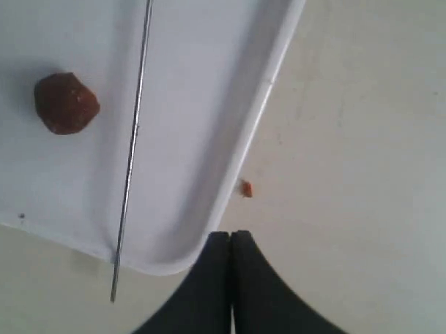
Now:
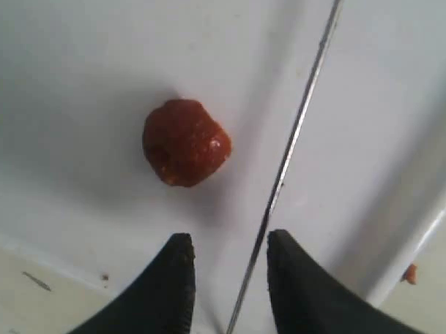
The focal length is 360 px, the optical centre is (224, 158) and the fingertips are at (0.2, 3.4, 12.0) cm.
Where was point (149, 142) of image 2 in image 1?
[37, 103]
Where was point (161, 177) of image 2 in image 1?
[49, 128]
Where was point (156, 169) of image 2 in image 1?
[45, 122]
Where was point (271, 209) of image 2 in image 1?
[133, 145]
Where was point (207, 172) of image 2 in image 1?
[83, 122]
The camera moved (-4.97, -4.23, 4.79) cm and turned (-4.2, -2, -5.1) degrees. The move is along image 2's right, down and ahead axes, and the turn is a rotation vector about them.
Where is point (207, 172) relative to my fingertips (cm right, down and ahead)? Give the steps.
Match in image 1: (83, 122)
Lens distortion: small
Without the rotation = (83, 122) rotated by (4.2, 2, 5.1) degrees = (101, 84)
Shift in x = 101 - 207 = -106 px
Pixels from centre = 101 - 224 = -123 px
Depth = (focal length × move right - pixels from centre × move ahead) / shift = (360 × (-4.97) - (-123) × 4.79) / (-106) = (-1789.2 - (-589.17)) / (-106) = -1200.03 / (-106) = 11.3 cm
Right of the camera = (x - centre x) × depth / focal length = (207 - 224) × 11.3 / 360 = -0.5 cm
Down from the camera = (y - centre y) × depth / focal length = (172 - 158) × 11.3 / 360 = 0.4 cm
Offset = (right, down, depth) - fingertips = (-0.5, 0.4, 11.3) - (0.2, 3.4, 12.0) = (-0.7, -3.0, -0.7) cm
Is that point where the fingertips would close? no
